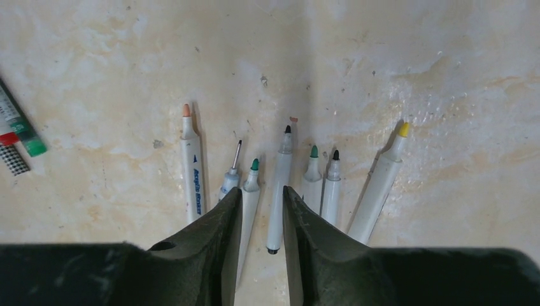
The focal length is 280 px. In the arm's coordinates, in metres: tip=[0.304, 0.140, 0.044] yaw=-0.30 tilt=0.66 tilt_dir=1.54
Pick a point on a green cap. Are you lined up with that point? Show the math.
Green cap: at (34, 146)
Spot straight below the gripper: (272, 176)
Error right in the image ~ -0.178 m
Error up in the image ~ 0.013 m
Image right, in the arm's axes = (cos(yaw), sin(yaw)) = (cos(-0.30), sin(-0.30)) = (0.955, -0.296)
Image up, in the arm's axes = (-sin(yaw), cos(yaw)) = (0.296, 0.955)
Move = error right * image right + error up * image up = -0.178 * (0.955, -0.296) + 0.013 * (0.296, 0.955) = (-0.166, 0.065) m
New position = tip + move = (0.304, 0.140) + (-0.166, 0.065) = (0.138, 0.205) m
Distance to move = sqrt((-0.166)**2 + 0.065**2) = 0.178 m
Lined up (within 0.02 m)? 0.178 >= 0.02, so no
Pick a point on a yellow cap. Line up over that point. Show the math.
Yellow cap: at (404, 131)
Spot straight below the gripper: (272, 176)
Error right in the image ~ 0.075 m
Error up in the image ~ 0.033 m
Image right, in the arm's axes = (cos(yaw), sin(yaw)) = (cos(-0.30), sin(-0.30)) = (0.955, -0.296)
Image up, in the arm's axes = (-sin(yaw), cos(yaw)) = (0.296, 0.955)
Move = error right * image right + error up * image up = 0.075 * (0.955, -0.296) + 0.033 * (0.296, 0.955) = (0.081, 0.009) m
New position = tip + move = (0.304, 0.140) + (0.081, 0.009) = (0.385, 0.149) m
Distance to move = sqrt(0.081**2 + 0.009**2) = 0.081 m
Lined up before moving (within 0.02 m)? 0.081 >= 0.02, so no
